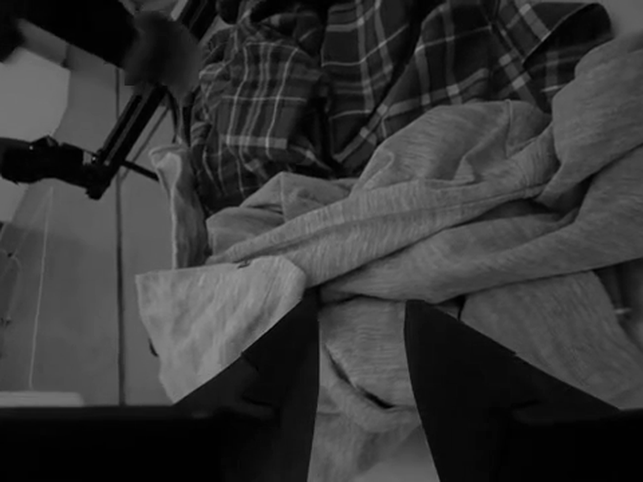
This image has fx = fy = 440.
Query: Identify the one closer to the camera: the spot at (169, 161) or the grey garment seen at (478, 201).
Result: grey garment seen at (478, 201)
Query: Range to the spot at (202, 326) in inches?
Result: 8.3
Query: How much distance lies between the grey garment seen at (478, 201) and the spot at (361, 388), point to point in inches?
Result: 3.6
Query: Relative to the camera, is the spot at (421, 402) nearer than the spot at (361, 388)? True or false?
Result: True.
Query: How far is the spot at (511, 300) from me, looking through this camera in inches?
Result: 7.1
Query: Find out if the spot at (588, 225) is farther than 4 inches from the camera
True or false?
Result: True.
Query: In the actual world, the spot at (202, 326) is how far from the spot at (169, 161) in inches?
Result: 7.5
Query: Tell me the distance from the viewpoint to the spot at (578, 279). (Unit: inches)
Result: 6.9
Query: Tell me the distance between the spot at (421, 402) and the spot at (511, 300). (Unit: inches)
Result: 4.1
